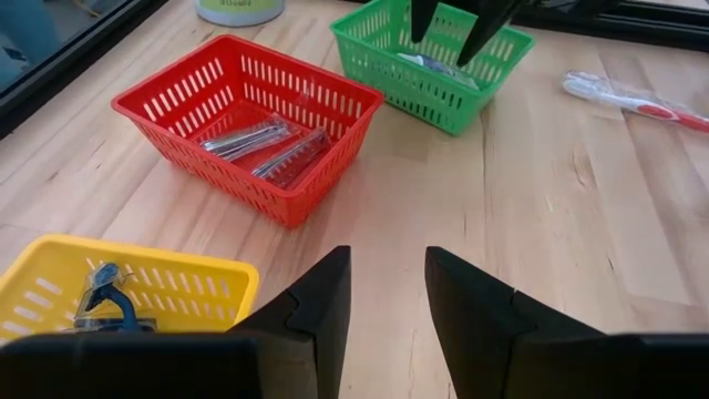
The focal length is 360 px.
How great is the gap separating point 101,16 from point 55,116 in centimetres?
14.2

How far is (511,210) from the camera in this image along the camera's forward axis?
0.269 m

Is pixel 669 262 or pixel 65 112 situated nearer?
pixel 669 262

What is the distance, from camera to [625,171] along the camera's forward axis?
0.300 meters

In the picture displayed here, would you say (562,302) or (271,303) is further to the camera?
(562,302)

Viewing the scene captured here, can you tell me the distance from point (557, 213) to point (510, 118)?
11.0cm

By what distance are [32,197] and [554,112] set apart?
440 millimetres

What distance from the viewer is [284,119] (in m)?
0.311

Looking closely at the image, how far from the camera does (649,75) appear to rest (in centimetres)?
39.3

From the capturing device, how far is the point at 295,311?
6.7 cm

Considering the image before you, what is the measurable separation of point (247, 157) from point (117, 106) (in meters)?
0.090

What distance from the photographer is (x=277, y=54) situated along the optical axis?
27.8 cm

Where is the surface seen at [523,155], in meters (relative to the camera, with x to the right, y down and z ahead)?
(0.142, -0.040, 0.305)

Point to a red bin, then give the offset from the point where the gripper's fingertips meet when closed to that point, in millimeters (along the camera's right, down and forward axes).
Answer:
(238, 78), offset (-112, -126, 198)

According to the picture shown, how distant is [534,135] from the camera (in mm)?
322

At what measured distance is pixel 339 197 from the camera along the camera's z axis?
0.877 feet

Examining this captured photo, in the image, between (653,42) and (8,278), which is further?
(653,42)

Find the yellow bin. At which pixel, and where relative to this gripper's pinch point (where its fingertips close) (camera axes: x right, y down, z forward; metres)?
(167,290), offset (-0.109, 0.027, 0.076)

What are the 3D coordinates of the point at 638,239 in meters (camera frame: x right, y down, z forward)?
(0.205, 0.027, 0.258)
